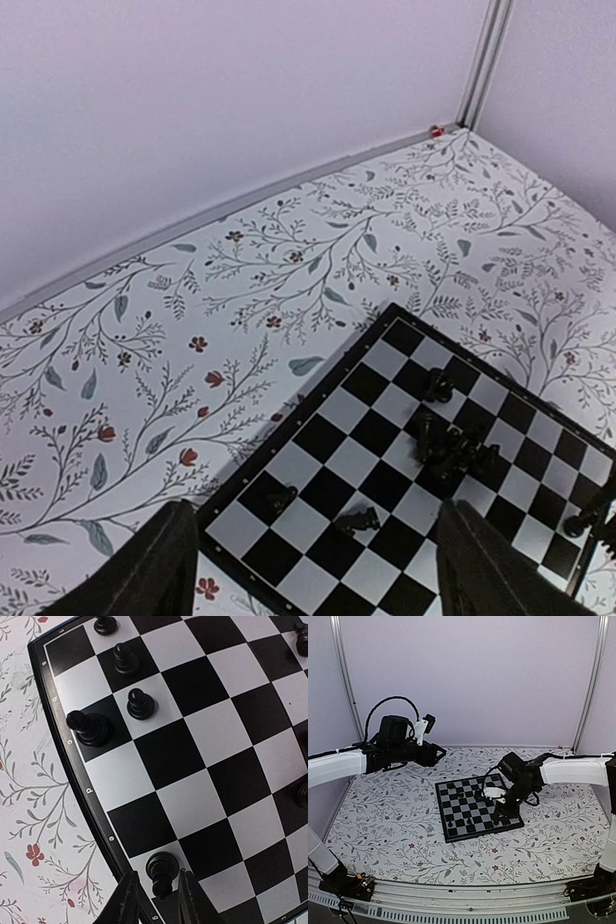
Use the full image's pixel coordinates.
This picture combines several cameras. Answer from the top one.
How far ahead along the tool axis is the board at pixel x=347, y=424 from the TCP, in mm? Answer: 202 mm
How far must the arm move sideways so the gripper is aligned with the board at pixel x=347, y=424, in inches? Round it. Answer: 1 in right
